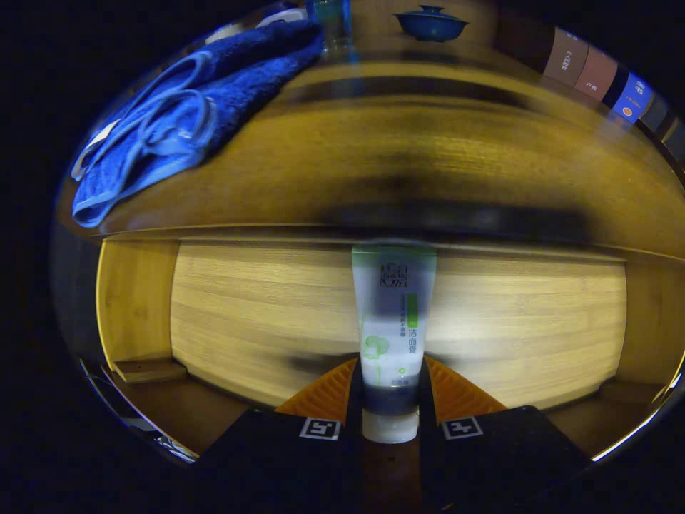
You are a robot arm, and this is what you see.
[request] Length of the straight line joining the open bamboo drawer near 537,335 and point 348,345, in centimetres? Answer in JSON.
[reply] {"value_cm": 13.7}
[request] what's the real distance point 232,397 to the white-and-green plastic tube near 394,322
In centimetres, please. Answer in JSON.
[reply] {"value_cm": 18.6}
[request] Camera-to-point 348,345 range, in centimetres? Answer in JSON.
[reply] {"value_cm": 14.5}
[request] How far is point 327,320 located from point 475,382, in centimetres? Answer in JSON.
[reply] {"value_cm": 11.7}
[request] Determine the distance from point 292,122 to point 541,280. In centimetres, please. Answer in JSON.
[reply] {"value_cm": 18.4}
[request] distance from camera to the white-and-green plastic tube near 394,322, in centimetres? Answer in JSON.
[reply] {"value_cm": 10.2}
